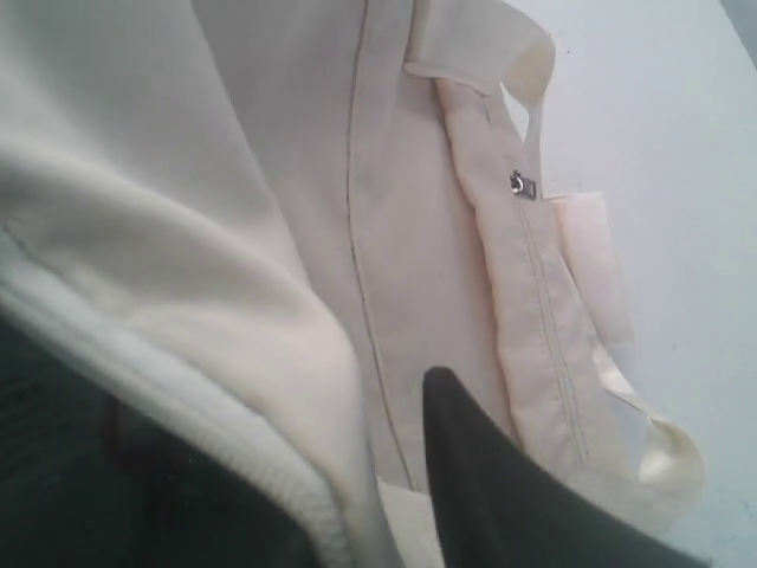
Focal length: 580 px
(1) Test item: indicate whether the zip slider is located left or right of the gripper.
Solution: Right.
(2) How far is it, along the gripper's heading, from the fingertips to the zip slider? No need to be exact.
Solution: Approximately 166 millimetres.
